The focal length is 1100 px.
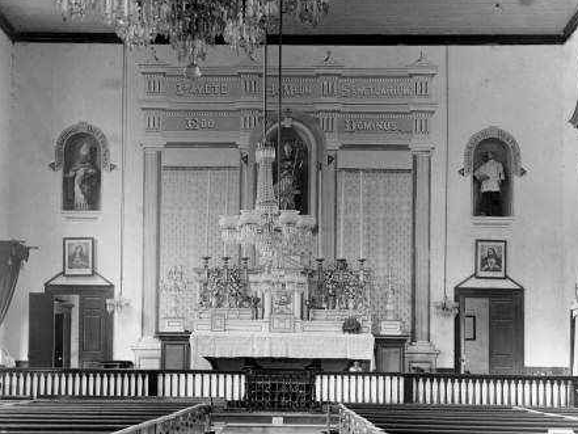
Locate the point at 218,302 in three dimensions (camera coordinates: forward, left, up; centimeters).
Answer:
(1775, 114, -137)

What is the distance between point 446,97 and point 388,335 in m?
4.31

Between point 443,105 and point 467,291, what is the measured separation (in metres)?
3.24

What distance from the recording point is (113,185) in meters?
19.1

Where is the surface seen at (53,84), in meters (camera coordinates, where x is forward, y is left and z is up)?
(19.30, 4.16, 2.33)

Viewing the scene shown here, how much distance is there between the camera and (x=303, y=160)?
19107mm

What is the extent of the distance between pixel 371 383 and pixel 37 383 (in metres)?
4.14

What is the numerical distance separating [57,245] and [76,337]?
5.57ft

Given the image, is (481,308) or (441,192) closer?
(441,192)

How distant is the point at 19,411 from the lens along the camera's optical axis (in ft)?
25.5

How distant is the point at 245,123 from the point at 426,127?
3132mm

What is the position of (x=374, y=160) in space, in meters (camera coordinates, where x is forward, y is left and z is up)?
(19.16, -1.48, 0.98)

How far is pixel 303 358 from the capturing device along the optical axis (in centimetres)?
1659

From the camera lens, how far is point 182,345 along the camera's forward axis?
18.3m

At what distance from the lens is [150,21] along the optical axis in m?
9.55

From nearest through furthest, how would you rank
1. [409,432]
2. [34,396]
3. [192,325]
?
[409,432] → [34,396] → [192,325]

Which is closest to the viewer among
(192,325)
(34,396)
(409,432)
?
(409,432)

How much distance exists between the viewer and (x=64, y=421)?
626 cm

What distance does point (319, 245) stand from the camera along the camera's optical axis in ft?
61.8

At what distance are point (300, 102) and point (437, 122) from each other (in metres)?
2.39

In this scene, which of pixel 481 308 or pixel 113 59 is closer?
pixel 113 59

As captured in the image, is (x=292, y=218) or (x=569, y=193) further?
(x=569, y=193)

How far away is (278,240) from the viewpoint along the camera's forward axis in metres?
14.9
